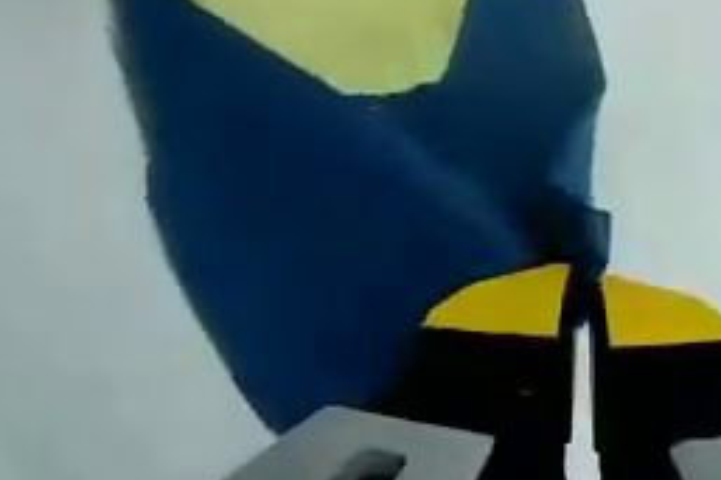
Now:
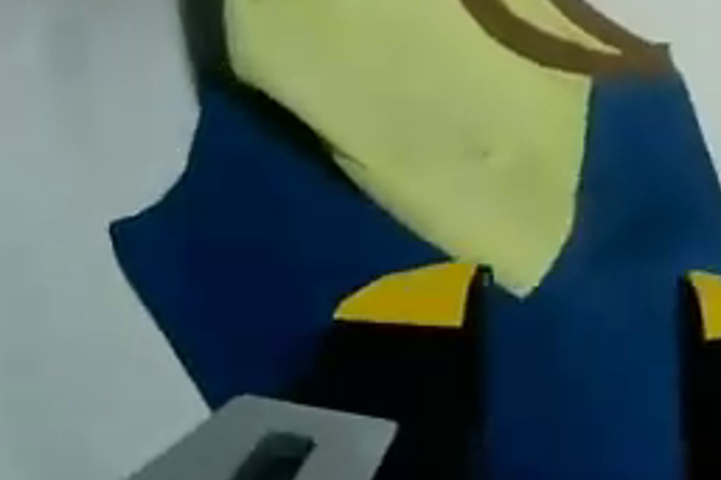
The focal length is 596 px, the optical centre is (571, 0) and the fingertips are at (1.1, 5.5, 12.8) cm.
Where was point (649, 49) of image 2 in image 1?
out of view
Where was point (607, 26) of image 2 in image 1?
out of view
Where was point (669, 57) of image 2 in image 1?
out of view
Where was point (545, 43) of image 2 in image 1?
out of view
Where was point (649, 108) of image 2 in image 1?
[535, 1]
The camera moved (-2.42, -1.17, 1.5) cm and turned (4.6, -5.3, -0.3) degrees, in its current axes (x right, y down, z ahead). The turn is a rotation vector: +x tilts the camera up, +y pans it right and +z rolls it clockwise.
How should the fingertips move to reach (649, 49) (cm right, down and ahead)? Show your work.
Match in image 1: out of view, so can't triangulate
Depth ≈ 29.9 cm
Right of the camera = (x - centre x) * depth / focal length = (649 - 571) * 29.9 / 596 = 3.9 cm
Down from the camera = (y - centre y) * depth / focal length = (49 - 0) * 29.9 / 596 = 2.5 cm
From the fingertips = (right, down, depth) - fingertips = (3.9, 2.5, 29.9) - (1.1, 5.5, 12.8) = (2.8, -3.0, 17.1) cm
If I closed now, would that point be between the fingertips? no
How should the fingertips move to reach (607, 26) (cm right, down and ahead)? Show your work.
Match in image 1: out of view, so can't triangulate
Depth ≈ 30.8 cm
Right of the camera = (x - centre x) * depth / focal length = (607 - 571) * 30.8 / 596 = 1.9 cm
Down from the camera = (y - centre y) * depth / focal length = (26 - 0) * 30.8 / 596 = 1.3 cm
From the fingertips = (right, down, depth) - fingertips = (1.9, 1.3, 30.8) - (1.1, 5.5, 12.8) = (0.8, -4.2, 18.0) cm
If I closed now, would that point be between the fingertips? no
